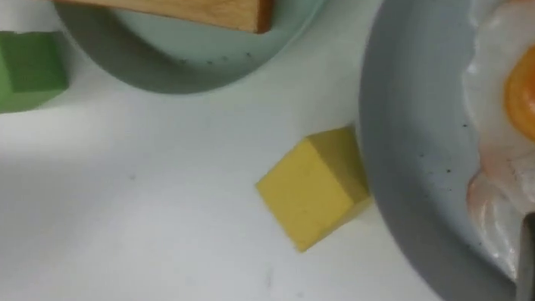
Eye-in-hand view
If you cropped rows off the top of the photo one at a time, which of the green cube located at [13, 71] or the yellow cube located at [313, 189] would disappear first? the green cube
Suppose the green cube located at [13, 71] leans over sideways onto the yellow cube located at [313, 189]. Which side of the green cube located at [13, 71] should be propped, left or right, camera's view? right
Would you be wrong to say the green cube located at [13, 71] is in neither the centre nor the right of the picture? no
